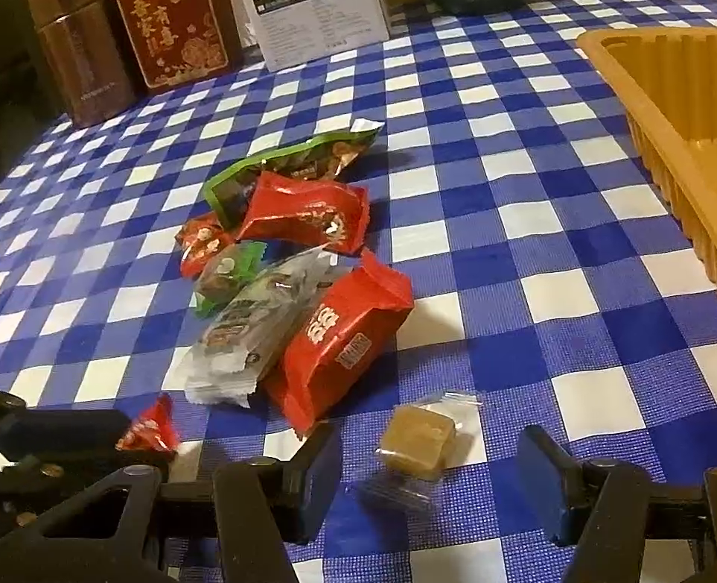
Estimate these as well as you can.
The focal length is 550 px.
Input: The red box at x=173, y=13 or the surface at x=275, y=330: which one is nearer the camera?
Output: The surface at x=275, y=330 is nearer.
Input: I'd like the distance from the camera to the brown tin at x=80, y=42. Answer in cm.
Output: 52.9 cm from the camera.
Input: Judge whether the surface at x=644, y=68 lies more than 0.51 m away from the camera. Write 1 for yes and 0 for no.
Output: 0
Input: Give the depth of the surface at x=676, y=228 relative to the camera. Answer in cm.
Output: Close to 22.6 cm.
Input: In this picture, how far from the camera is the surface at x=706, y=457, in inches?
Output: Maybe 5.7 in.
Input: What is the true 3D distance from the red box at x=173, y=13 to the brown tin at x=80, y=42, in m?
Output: Looks like 0.115 m.
